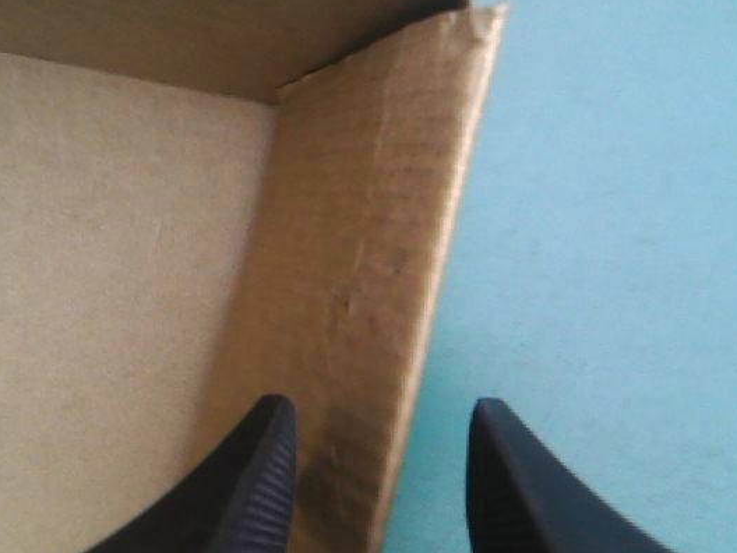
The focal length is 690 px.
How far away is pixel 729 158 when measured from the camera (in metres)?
0.216

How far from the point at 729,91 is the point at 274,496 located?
7.61 inches

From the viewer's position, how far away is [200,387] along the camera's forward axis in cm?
21.2

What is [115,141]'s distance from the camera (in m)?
0.212

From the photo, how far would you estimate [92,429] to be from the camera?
210 mm

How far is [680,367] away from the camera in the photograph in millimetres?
215

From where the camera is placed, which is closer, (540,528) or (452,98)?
(540,528)

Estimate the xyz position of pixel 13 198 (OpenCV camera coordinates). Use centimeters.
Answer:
(-10.8, -2.4, 21.1)

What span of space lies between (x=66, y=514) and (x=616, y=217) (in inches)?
7.49

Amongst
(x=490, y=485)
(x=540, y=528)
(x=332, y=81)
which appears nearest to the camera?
(x=540, y=528)

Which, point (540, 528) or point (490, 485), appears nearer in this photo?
point (540, 528)

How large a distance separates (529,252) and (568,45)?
66mm

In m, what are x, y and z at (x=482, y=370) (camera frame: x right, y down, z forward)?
(0.035, 0.029, 0.215)

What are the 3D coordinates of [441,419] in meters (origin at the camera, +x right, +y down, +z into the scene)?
(0.023, 0.044, 0.214)

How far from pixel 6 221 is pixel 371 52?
0.438 ft

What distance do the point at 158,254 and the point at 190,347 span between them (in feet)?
0.098

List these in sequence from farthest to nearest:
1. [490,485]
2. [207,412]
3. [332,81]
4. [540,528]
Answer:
[207,412]
[332,81]
[490,485]
[540,528]

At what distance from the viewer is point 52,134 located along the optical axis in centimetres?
21.2

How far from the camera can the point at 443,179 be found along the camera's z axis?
0.110 meters

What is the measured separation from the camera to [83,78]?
212 millimetres

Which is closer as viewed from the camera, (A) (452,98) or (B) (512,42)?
(A) (452,98)

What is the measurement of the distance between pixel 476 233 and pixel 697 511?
10.9 centimetres

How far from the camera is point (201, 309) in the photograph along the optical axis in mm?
212
